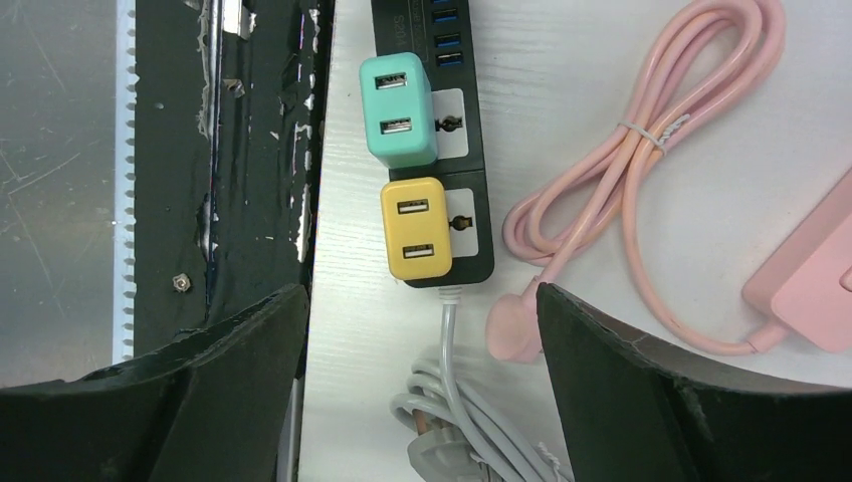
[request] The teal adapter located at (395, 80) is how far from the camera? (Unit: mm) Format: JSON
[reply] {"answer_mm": 173}
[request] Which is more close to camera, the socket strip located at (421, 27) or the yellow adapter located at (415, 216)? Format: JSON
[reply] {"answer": "yellow adapter"}
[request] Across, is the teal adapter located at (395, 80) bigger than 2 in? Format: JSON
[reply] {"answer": false}
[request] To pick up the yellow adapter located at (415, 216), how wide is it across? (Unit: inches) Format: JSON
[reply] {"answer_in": 1.0}
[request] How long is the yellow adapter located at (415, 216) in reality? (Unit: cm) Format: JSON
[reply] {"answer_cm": 4.0}
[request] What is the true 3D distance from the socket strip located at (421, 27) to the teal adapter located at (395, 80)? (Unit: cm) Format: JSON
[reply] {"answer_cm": 5.9}
